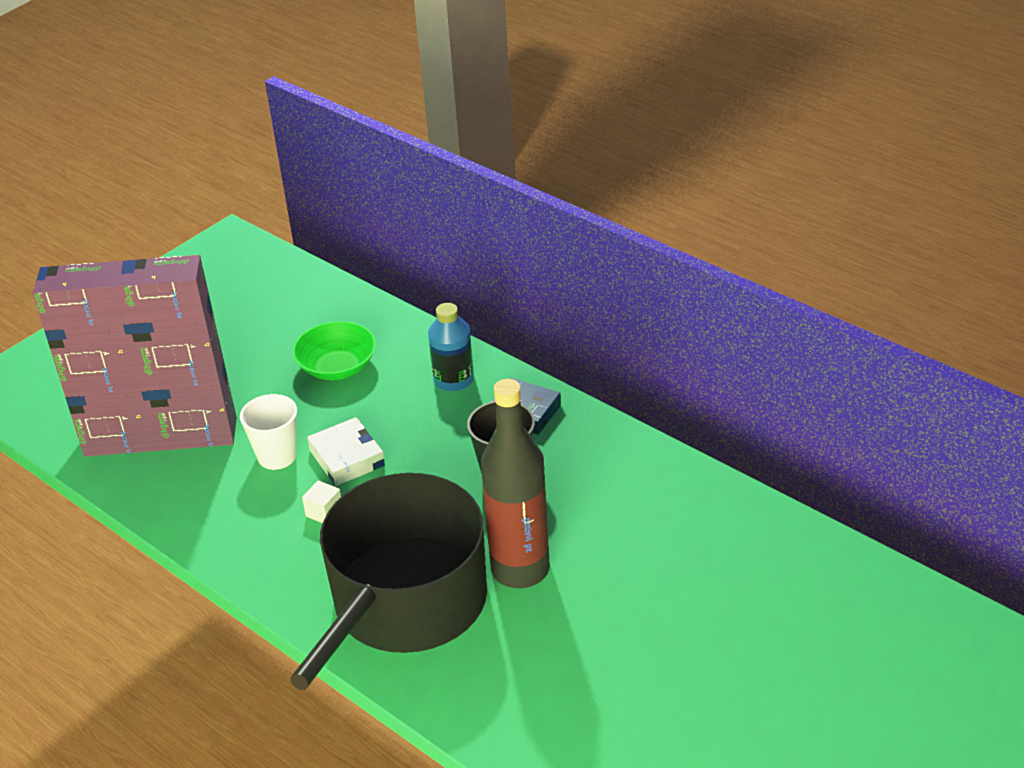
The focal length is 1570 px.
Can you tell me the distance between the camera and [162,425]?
2.183 m

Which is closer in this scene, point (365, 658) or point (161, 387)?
point (365, 658)

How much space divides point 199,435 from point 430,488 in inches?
15.72

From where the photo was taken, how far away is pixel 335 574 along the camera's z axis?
1.865 metres

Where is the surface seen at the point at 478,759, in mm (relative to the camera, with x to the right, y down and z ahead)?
(-38, 427, 1782)

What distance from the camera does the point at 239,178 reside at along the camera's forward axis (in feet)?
13.238

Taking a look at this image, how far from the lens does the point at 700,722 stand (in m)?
1.804

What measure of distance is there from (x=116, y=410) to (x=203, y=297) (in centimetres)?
22.3

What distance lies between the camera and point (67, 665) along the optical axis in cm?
282.1

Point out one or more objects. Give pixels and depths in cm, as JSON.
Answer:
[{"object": "bowl", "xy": [334, 350], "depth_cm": 235.7}]

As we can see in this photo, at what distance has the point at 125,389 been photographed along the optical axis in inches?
84.15

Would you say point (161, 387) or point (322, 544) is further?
point (161, 387)

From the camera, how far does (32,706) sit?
2.754 meters

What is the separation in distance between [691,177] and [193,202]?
1.255 meters

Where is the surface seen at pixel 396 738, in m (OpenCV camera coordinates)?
(-0.196, 0.601, 2.658)

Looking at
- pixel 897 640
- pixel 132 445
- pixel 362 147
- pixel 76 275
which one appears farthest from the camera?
pixel 362 147

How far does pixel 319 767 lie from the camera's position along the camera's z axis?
2.622 m

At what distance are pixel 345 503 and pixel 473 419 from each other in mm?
231
